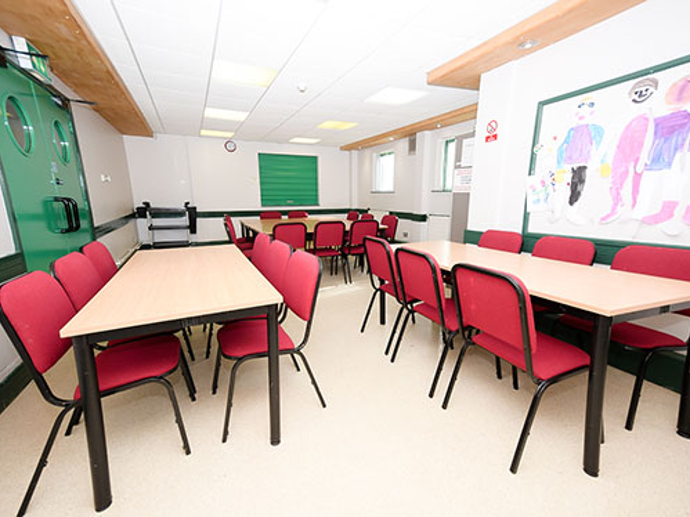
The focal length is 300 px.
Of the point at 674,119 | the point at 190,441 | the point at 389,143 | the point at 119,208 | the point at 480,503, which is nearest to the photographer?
the point at 480,503

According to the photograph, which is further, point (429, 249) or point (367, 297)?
point (367, 297)

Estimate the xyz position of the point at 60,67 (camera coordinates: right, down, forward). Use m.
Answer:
(-2.84, -1.91, 2.89)

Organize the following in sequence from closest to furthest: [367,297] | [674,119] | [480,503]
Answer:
[480,503], [674,119], [367,297]

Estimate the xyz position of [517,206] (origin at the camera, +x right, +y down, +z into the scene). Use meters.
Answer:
(1.72, -0.52, 3.01)

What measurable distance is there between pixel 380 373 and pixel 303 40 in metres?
2.90

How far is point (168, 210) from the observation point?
641 cm

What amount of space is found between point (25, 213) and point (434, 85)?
4135 millimetres

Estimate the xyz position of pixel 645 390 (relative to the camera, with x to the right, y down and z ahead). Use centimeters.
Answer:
(195, 86, 198)

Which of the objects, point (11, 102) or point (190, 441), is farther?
point (11, 102)

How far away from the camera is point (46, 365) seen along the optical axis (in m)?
1.13

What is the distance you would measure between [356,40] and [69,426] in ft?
11.2

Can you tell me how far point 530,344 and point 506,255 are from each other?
4.25 feet

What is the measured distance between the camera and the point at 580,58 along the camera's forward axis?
8.06ft

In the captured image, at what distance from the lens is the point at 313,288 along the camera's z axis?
1.50m

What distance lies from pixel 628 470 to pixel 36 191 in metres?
4.35

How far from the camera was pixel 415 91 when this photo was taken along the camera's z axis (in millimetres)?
3911

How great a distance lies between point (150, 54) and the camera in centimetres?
282

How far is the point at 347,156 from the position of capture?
838cm

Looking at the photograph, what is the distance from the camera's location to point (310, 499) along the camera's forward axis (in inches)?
49.1

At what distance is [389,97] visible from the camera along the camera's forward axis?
4127mm

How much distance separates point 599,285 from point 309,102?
408 centimetres

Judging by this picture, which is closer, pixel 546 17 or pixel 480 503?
pixel 480 503
